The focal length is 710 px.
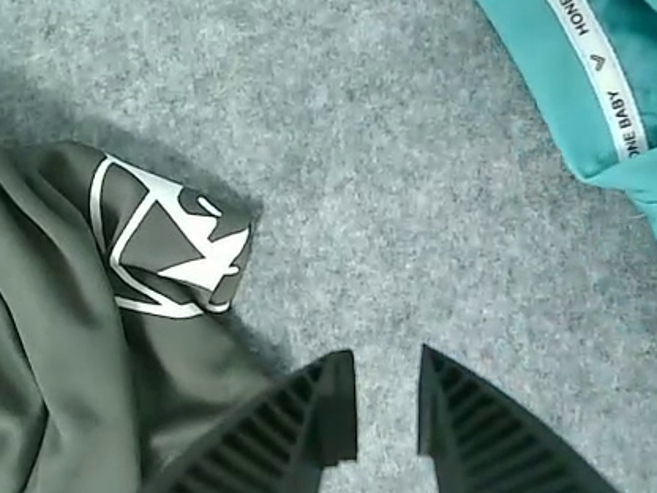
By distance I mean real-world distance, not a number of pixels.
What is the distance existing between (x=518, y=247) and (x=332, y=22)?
0.099 metres

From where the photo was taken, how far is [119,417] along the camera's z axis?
9.24 inches

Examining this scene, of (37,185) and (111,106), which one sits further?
(111,106)

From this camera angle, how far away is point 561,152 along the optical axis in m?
0.226

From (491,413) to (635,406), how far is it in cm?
15.7

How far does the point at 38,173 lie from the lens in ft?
0.788

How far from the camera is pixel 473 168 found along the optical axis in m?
0.238

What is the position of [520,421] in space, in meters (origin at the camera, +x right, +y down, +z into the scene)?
(0.029, 0.026, 0.105)

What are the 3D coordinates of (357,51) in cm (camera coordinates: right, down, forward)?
(1.0, -6.6, 24.1)

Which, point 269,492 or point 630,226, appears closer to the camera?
point 269,492

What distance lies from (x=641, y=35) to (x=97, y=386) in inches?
8.01

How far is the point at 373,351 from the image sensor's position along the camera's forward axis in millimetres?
255

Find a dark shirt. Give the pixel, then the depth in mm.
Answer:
(26, 345), 233 mm

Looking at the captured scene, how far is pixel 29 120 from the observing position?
26.9 centimetres

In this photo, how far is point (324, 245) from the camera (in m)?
0.252

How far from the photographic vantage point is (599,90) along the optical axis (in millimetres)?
221
